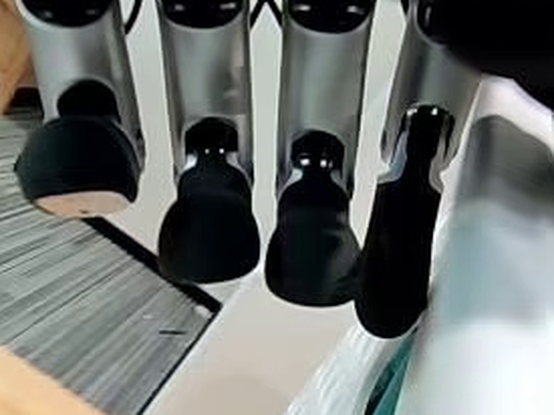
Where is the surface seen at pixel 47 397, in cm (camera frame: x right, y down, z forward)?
(-15.3, 12.6, 40.7)

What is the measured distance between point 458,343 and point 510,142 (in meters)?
0.04

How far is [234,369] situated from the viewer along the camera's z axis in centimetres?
40.3

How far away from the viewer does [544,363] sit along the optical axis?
63 millimetres

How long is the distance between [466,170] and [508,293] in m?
0.04

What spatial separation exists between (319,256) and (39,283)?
1145mm

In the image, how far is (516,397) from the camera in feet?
0.21

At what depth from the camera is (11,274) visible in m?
1.12

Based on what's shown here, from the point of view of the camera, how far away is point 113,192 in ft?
0.41

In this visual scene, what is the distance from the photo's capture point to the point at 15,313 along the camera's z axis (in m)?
1.05

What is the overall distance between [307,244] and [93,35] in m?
0.06

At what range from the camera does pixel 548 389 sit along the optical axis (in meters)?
0.06

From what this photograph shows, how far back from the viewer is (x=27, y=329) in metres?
1.03

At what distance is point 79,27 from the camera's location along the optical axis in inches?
4.98

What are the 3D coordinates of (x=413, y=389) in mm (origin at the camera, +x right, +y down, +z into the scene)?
(16, 21, 70)

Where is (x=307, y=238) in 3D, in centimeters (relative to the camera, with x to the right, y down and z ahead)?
(0.5, 0.6, 10.8)

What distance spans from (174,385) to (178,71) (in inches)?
13.00
